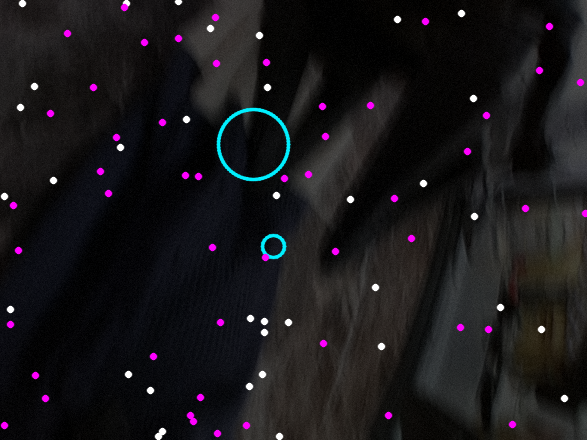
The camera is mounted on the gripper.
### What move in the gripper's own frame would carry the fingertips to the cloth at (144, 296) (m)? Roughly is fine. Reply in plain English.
0.03 m to the left, 0.04 m up and 0.01 m forward, gripper frame.

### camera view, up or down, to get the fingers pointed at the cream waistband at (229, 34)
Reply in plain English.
Should be up.

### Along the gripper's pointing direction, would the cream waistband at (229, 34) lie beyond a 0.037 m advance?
yes

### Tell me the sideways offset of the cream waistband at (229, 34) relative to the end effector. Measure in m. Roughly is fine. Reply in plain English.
About 0.01 m to the left.

